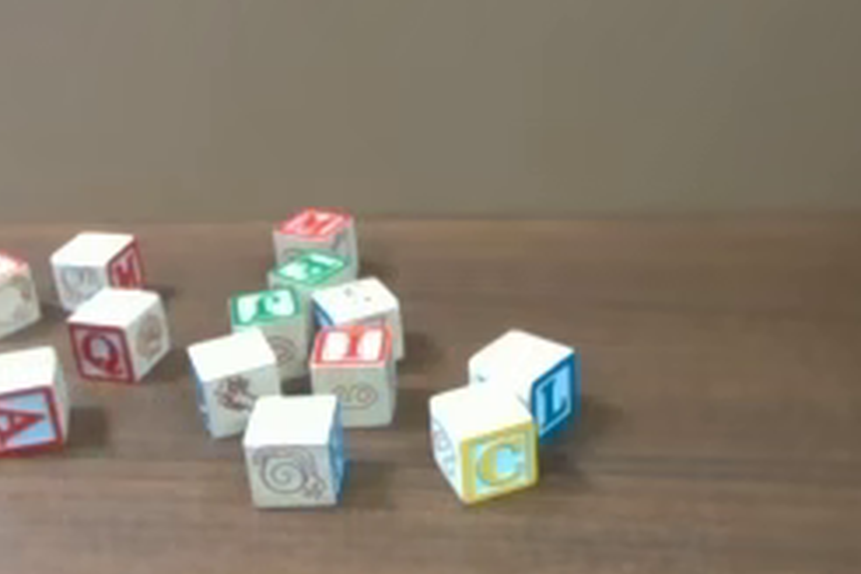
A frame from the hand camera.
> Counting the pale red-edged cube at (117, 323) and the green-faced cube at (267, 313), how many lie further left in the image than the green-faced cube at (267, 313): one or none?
one
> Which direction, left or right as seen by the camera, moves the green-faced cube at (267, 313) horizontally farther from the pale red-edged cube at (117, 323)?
right
